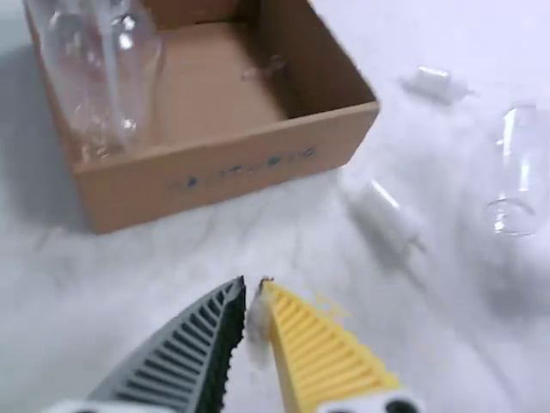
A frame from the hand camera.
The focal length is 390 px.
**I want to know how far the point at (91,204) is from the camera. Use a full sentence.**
The range from the camera to the point at (91,204) is 19.0 cm.

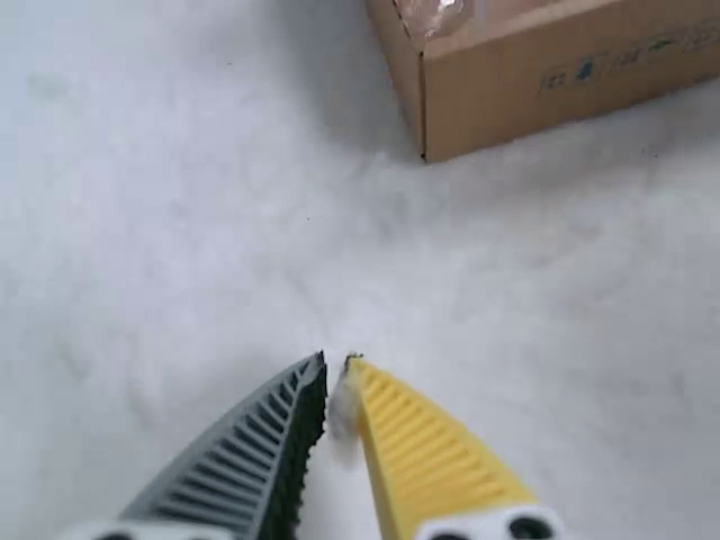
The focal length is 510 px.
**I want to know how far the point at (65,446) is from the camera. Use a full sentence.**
The range from the camera to the point at (65,446) is 17.9 cm.

